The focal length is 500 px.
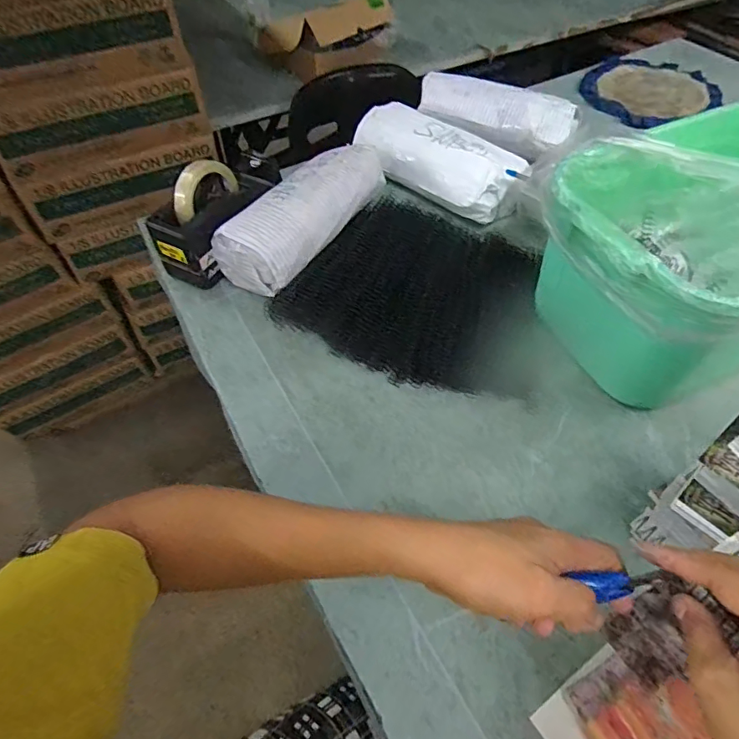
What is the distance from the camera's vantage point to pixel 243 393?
578mm

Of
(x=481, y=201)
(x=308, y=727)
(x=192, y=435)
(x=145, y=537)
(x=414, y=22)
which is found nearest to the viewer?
(x=145, y=537)

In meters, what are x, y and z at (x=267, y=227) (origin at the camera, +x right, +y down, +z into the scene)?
(-0.131, -0.182, 0.645)

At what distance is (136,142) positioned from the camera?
1145mm

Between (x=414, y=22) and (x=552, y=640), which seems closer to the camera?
(x=552, y=640)

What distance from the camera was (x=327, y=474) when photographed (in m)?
0.519

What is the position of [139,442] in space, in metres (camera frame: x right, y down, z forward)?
(-0.832, 0.264, 1.816)

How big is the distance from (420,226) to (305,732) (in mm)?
606

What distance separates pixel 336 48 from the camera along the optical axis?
1.402 meters

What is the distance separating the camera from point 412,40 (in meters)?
1.452

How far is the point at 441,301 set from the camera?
1.992ft

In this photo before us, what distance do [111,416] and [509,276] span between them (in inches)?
60.33

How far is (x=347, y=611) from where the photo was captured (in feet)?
1.409

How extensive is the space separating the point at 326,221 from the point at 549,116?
0.422 m

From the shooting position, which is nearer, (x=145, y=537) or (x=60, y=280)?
(x=145, y=537)

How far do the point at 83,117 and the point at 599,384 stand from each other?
1.202 meters

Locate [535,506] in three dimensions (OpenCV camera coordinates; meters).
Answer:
(0.163, 0.134, 0.494)

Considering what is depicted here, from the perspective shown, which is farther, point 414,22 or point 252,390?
point 414,22

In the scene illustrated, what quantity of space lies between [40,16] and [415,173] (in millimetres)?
912

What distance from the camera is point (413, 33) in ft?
4.751

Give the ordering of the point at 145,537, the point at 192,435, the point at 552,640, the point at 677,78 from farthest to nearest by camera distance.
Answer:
the point at 192,435 → the point at 677,78 → the point at 552,640 → the point at 145,537

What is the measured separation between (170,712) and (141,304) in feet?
3.450

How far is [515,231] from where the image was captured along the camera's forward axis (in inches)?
29.81
